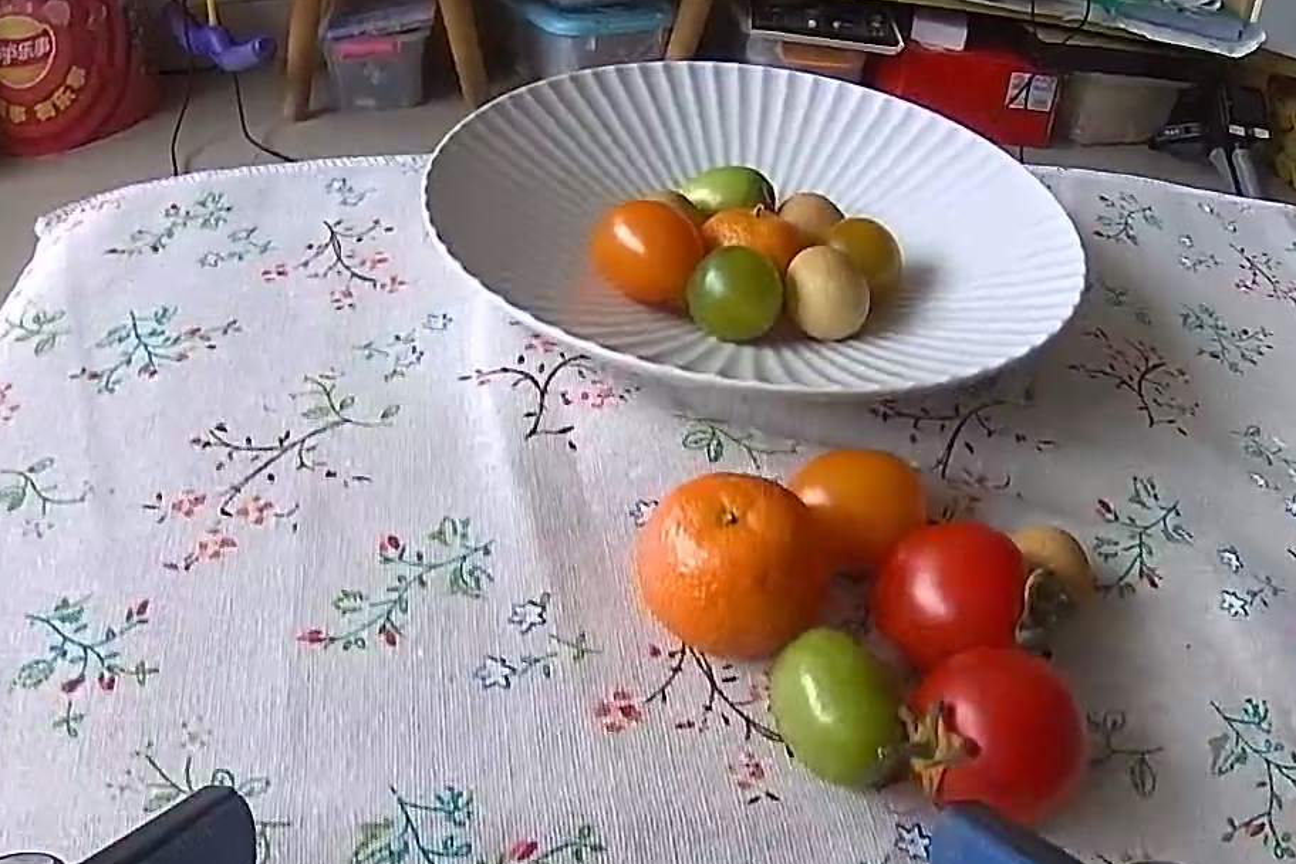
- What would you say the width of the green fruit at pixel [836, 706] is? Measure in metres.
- 0.025 m
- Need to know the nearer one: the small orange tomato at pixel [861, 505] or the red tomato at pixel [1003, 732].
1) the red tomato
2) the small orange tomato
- 1)
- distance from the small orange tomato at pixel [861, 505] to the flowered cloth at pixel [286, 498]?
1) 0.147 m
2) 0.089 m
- 1)
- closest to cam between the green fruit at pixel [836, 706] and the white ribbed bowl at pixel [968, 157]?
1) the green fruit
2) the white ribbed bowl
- 1)
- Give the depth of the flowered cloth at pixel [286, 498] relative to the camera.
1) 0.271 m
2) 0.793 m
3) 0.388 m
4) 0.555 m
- 1)
